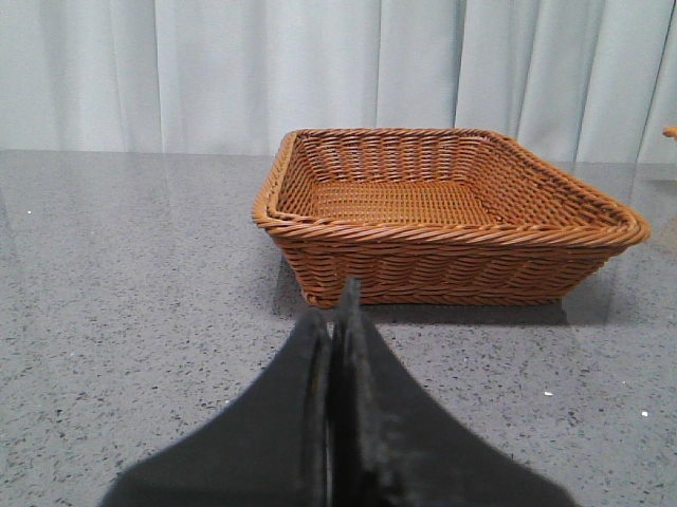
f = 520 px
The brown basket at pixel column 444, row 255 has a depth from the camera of 30 cm.
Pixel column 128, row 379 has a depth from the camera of 27 cm.
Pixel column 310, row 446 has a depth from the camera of 7 cm.
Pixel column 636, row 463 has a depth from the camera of 22 cm.
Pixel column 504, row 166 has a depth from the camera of 52 cm.
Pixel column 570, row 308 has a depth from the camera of 35 cm.
